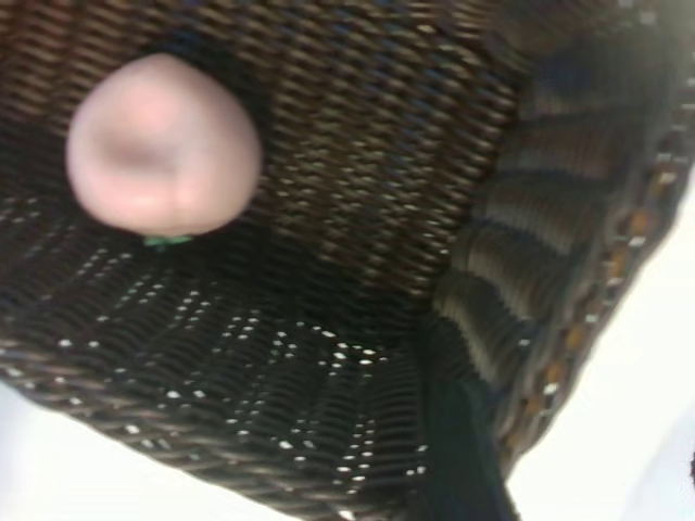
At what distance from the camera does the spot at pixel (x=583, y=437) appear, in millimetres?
274 millimetres, roughly.

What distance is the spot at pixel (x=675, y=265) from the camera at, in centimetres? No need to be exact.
The depth is 25 centimetres.

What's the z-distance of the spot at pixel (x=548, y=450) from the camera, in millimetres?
The spot at pixel (x=548, y=450) sits about 275 millimetres away.

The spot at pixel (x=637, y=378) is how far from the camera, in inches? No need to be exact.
Estimated at 10 inches.

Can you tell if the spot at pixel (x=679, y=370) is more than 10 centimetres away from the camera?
Yep

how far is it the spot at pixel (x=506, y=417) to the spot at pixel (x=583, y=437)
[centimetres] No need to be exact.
About 14 centimetres, straight-line.

